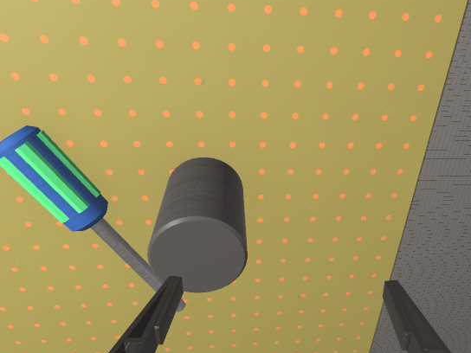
how much further does the gripper need to advance to be level with the screwdriver
1. 0.092 metres 2. 0.050 metres
2. 0.050 metres
how much further does the gripper need to advance to be level with the cylinder
1. 0.024 metres 2. 0.041 metres
1. 0.024 metres
how much further does the gripper need to advance to be level with the surface at (182,234)
1. 0.096 metres 2. 0.023 metres 3. 0.047 metres 4. 0.197 metres
2. 0.023 metres
